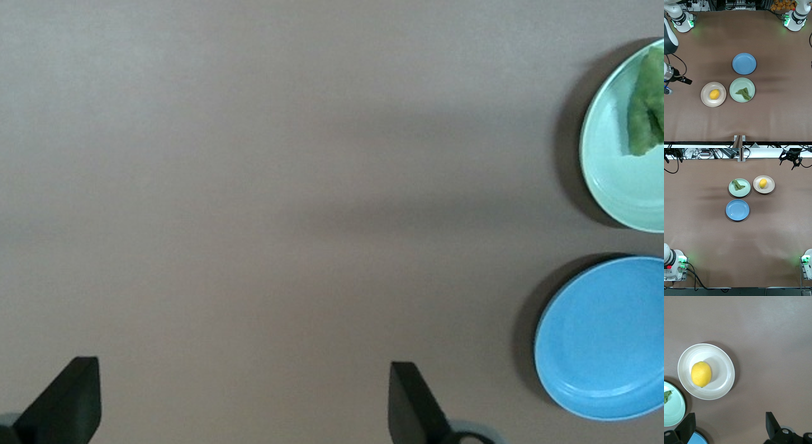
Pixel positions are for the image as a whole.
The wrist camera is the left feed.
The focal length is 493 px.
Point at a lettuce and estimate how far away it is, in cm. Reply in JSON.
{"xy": [649, 104], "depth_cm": 47.5}
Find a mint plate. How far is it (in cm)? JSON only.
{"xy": [627, 187], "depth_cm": 51.3}
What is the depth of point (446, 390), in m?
0.569
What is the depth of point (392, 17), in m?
0.478
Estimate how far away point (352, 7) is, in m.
0.474
